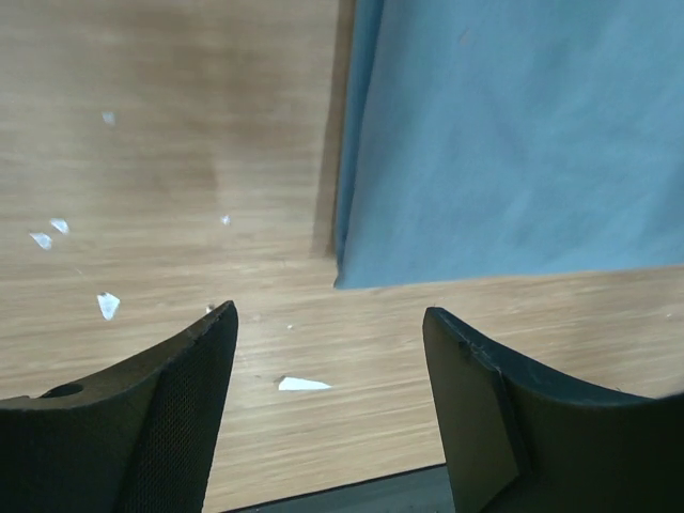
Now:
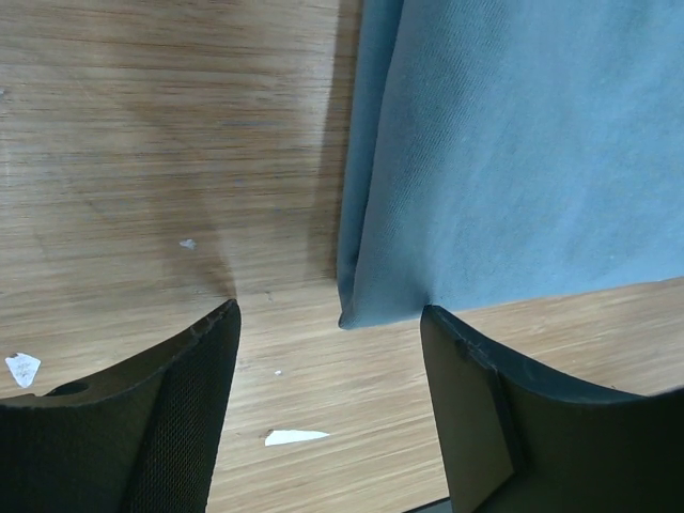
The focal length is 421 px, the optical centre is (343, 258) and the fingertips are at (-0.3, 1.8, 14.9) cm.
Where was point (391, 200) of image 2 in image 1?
[369, 192]
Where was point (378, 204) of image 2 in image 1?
[361, 195]
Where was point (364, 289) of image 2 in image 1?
[351, 259]
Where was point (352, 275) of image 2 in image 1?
[343, 248]
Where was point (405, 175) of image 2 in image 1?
[381, 173]
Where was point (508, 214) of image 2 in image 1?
[460, 205]
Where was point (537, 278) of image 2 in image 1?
[492, 259]
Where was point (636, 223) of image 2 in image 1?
[580, 218]
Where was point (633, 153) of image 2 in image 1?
[574, 161]
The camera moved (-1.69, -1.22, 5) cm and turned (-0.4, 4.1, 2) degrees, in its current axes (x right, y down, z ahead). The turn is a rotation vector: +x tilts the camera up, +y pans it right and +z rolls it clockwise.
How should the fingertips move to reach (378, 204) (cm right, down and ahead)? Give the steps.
Match in image 1: (361, 195)
Lens distortion: small
With the camera's turn undone = (361, 195) rotated by (0.4, -4.1, -2) degrees = (329, 192)
Parallax in x = 329 - 378 = -49 px
Pixels from centre = 329 - 343 = -14 px
Depth = (focal length * move right - pixels from centre * move ahead) / parallax = (421 * (-1.69) - (-14) * 5) / (-49) = (-711.49 - (-70)) / (-49) = -641.49 / (-49) = 13.1 cm
Right of the camera = (x - centre x) * depth / focal length = (378 - 343) * 13.1 / 421 = 1.1 cm
Down from the camera = (y - centre y) * depth / focal length = (204 - 258) * 13.1 / 421 = -1.7 cm
Offset = (right, down, depth) - fingertips = (1.1, -1.7, 13.1) - (-0.3, 1.8, 14.9) = (1.4, -3.5, -1.8) cm
Between the fingers? no
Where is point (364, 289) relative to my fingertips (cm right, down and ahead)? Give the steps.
Match in image 1: (351, 259)
Lens distortion: small
With the camera's turn undone = (351, 259) rotated by (0.4, -4.1, -2) degrees = (321, 256)
Parallax in x = 321 - 364 = -43 px
Pixels from centre = 321 - 343 = -22 px
Depth = (focal length * move right - pixels from centre * move ahead) / parallax = (421 * (-1.69) - (-22) * 5) / (-43) = (-711.49 - (-110)) / (-43) = -601.49 / (-43) = 14.0 cm
Right of the camera = (x - centre x) * depth / focal length = (364 - 343) * 14.0 / 421 = 0.7 cm
Down from the camera = (y - centre y) * depth / focal length = (289 - 258) * 14.0 / 421 = 1.0 cm
Offset = (right, down, depth) - fingertips = (0.7, 1.0, 14.0) - (-0.3, 1.8, 14.9) = (1.0, -0.8, -0.9) cm
Between the fingers? maybe
